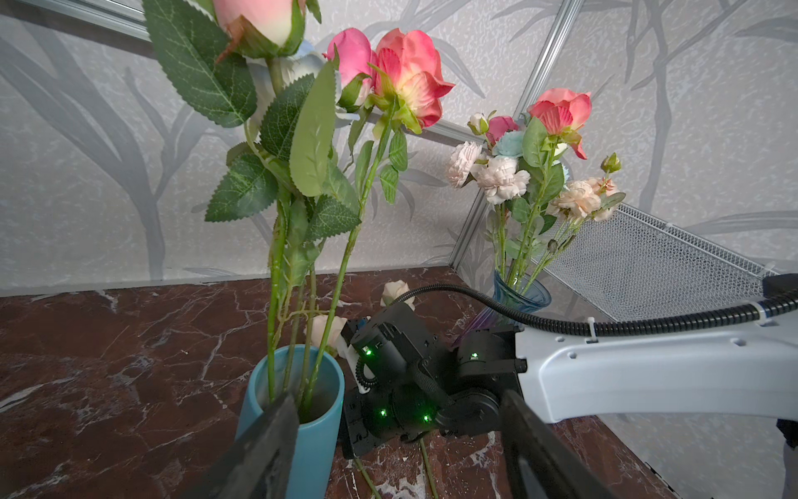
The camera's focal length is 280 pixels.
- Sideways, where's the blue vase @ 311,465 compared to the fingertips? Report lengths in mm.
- From here, 64 mm left.
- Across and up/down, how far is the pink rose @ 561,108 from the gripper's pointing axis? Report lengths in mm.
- Shift 224 mm right and 77 mm up.
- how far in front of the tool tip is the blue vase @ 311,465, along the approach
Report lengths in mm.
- The blue vase @ 311,465 is 61 mm ahead.
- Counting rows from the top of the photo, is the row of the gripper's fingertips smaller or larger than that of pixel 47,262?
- The row number is larger for the gripper's fingertips.
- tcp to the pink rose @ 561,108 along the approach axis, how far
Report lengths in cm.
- About 34.8 cm.
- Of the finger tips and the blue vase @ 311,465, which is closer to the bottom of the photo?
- The blue vase @ 311,465 is closer to the bottom edge than the finger tips.
